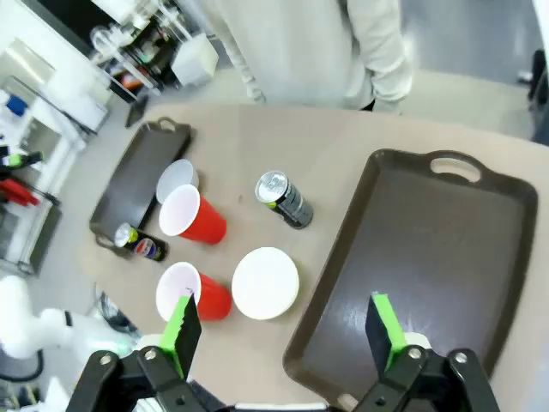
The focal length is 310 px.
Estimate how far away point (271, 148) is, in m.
0.64
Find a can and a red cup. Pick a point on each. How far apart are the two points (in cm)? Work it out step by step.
Can: pixel (275, 190), depth: about 44.5 cm
Red cup: pixel (187, 215), depth: about 54.3 cm
Difference in the image plane: about 16.4 cm
Depth difference = 54.3 - 44.5 = 9.8 cm
Distance = sqrt(difference in the image plane^2 + depth difference^2) = sqrt(16.4^2 + 9.8^2) = 19.1 cm
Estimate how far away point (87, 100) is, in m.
3.29
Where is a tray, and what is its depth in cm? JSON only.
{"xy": [437, 240], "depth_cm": 41.3}
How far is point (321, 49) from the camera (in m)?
0.52
